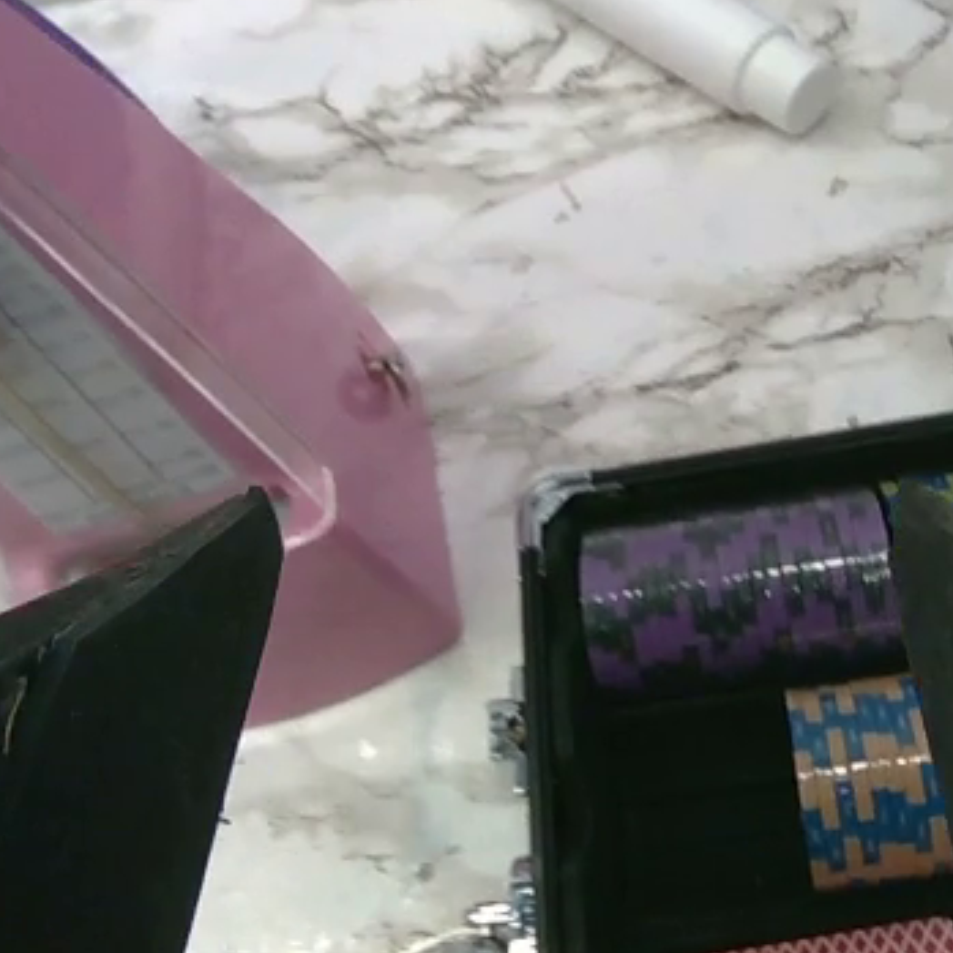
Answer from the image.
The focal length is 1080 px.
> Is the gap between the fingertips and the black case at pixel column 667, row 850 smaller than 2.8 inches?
no
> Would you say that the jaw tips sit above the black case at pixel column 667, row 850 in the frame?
yes
